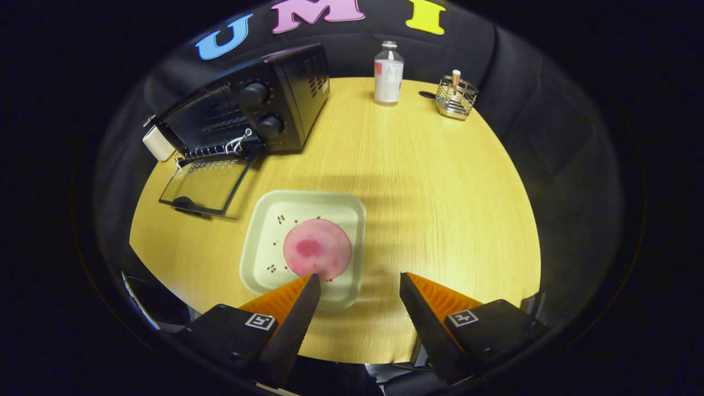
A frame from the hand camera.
> Say whether the spot at pixel (381,234) sits closer to the lens than the spot at pixel (208,226) does. True or false?
True.
